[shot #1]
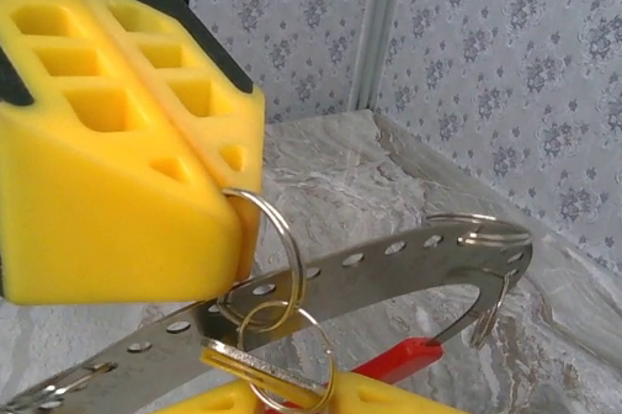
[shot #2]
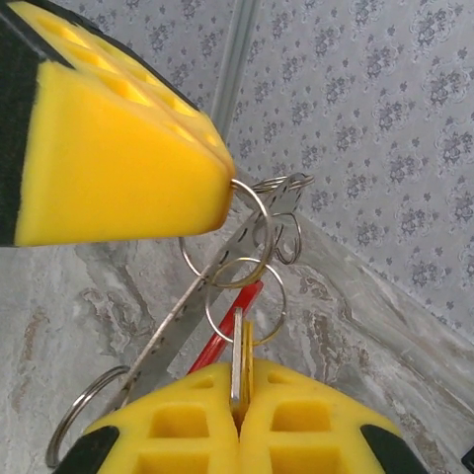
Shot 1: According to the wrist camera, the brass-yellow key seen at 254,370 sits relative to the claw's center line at 1.1 centimeters up.
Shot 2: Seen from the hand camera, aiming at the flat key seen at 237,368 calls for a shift up.
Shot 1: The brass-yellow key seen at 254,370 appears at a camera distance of 8.5 centimeters.
